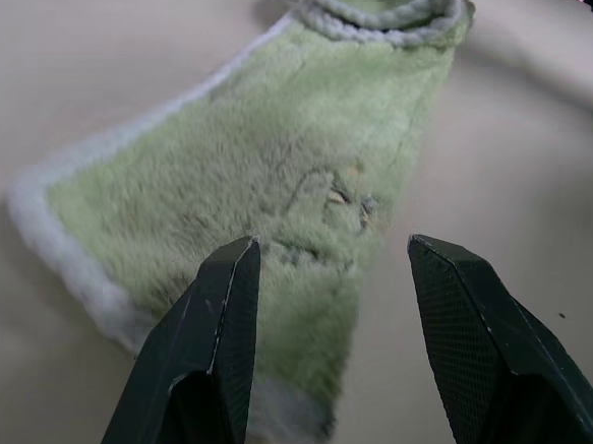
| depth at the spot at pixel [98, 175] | 5 in |
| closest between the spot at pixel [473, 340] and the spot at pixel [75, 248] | the spot at pixel [473, 340] |
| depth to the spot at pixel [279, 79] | 7 in |
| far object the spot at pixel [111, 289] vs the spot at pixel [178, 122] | the spot at pixel [178, 122] |
